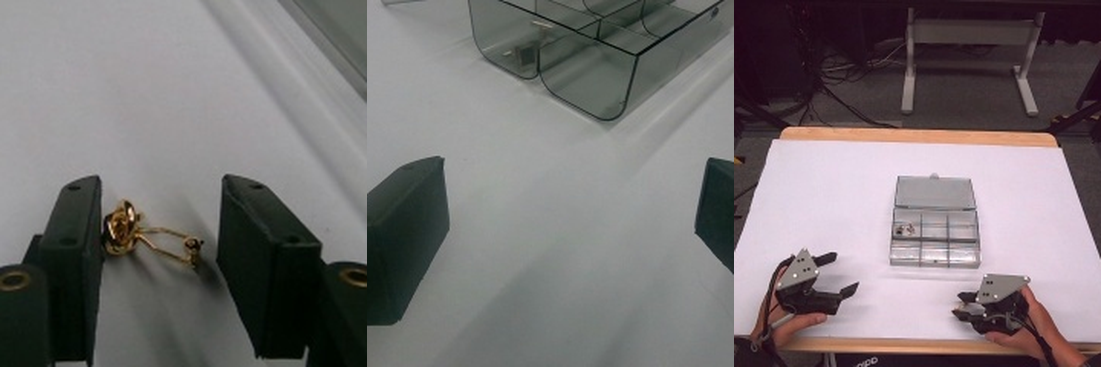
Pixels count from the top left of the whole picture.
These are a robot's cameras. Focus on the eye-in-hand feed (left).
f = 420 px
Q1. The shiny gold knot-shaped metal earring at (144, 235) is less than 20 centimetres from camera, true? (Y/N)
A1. Y

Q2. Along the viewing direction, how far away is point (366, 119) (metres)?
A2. 0.140

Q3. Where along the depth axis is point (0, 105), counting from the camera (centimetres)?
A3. 12.7

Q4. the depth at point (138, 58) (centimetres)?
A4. 14.3

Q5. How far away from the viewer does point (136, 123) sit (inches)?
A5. 5.1

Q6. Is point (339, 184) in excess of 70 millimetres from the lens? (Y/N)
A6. Y

